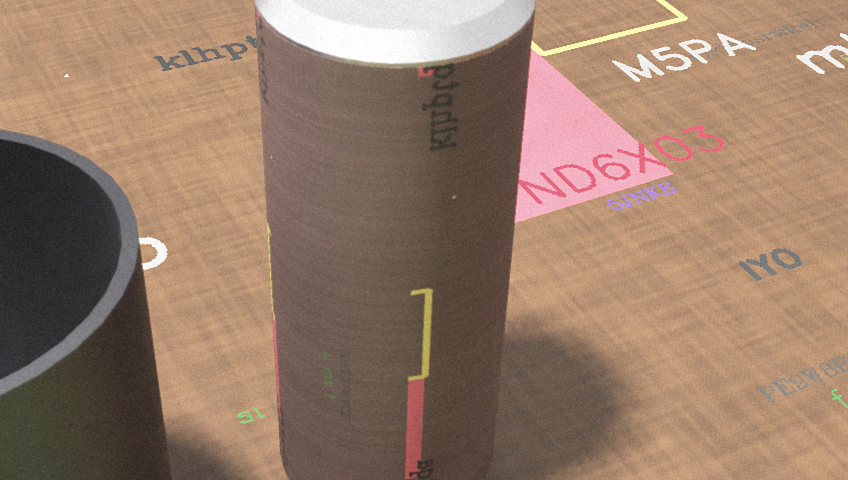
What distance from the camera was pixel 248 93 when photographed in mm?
456

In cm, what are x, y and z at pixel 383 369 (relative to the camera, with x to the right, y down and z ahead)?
(-0.8, 2.7, 27.0)

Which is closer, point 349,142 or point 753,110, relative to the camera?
point 349,142

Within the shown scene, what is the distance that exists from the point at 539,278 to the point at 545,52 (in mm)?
131

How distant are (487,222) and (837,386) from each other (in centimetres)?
14.3

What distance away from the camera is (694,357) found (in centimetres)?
35.8

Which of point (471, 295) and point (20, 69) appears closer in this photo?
point (471, 295)

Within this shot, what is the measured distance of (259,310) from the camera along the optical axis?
1.205 ft

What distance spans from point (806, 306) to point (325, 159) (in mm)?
190

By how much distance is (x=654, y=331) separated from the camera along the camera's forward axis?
366mm

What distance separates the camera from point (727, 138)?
0.443 m

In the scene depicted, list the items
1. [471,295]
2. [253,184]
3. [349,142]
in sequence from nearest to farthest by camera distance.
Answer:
[349,142] → [471,295] → [253,184]

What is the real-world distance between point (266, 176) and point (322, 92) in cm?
3.6

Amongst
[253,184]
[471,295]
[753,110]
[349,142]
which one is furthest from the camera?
[753,110]

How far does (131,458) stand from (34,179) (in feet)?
0.203

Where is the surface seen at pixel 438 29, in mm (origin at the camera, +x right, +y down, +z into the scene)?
(3, -37, 226)

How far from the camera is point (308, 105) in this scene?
0.773ft

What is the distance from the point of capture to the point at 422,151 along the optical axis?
23.7 cm

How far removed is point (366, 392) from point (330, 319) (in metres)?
0.020

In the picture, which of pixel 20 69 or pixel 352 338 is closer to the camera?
pixel 352 338

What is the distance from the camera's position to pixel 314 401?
284 mm

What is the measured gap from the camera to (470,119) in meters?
0.237

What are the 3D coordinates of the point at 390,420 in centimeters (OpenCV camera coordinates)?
(-0.7, 3.9, 28.0)
